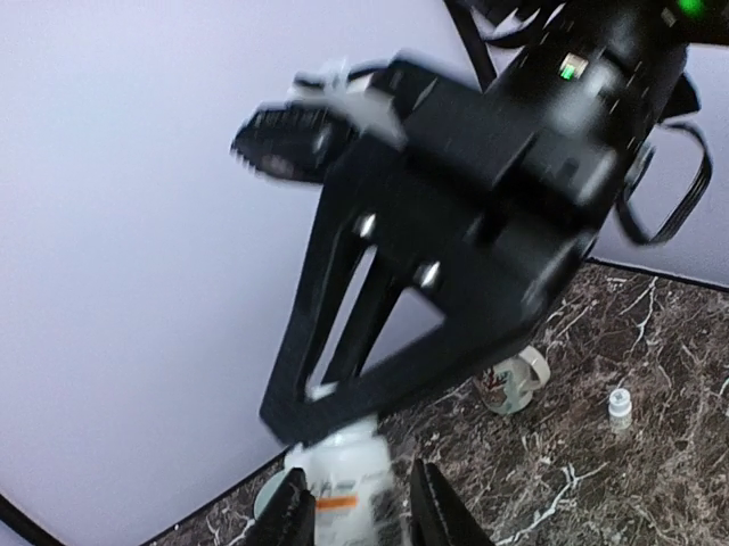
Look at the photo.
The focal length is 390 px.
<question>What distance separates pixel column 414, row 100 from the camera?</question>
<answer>About 82 millimetres from the camera.</answer>
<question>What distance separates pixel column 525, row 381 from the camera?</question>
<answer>About 457 millimetres from the camera.</answer>
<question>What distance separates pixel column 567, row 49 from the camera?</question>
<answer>About 97 millimetres from the camera.</answer>
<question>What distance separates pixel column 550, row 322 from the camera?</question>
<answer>About 591 millimetres from the camera.</answer>
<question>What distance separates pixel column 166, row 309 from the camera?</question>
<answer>About 515 millimetres from the camera.</answer>
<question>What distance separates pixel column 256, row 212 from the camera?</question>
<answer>About 552 millimetres from the camera.</answer>
